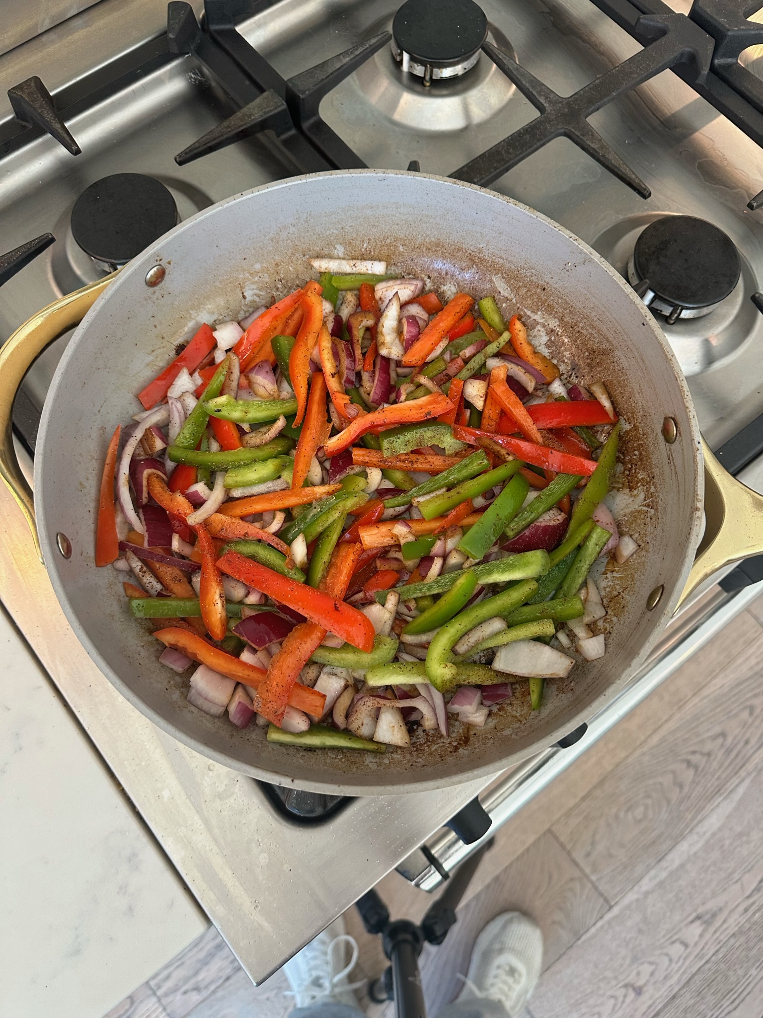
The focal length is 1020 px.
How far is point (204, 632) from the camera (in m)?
0.618
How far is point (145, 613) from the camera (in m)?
0.606
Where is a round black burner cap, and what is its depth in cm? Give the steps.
Location: (122, 216)
Edge pixels: (74, 236), (171, 195)
Apparent size = sqrt((171 - 74)**2 + (236 - 195)**2) = 105 px
Real size ~ 6.6 cm
Depth = focal length * real size / apparent size = 1020 * 6.6 / 105 = 64.1 cm
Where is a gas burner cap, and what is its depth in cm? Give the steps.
Location: (684, 267)
Edge pixels: (628, 268), (740, 266)
Apparent size = sqrt((740 - 628)**2 + (268 - 266)**2) = 112 px
Real size ~ 7.2 cm
Depth = focal length * real size / apparent size = 1020 * 7.2 / 112 = 65.6 cm
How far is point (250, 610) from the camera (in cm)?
61.7
